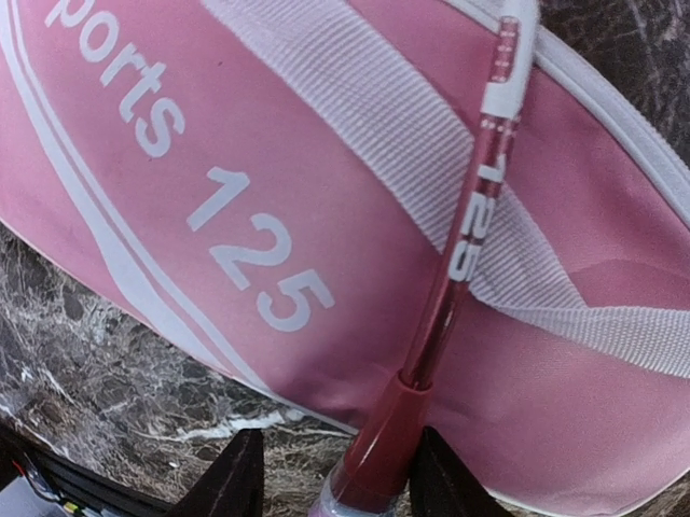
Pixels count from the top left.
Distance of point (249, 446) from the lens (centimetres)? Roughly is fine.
Maybe 8 centimetres.
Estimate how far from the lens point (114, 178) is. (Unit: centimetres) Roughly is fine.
It's roughly 9 centimetres from the lens.
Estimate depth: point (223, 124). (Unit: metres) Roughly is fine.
It's roughly 0.08 metres from the lens.
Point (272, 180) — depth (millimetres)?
Approximately 79 millimetres.
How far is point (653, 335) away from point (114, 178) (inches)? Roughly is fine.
Around 6 inches, point to point.
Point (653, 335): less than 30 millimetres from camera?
No.
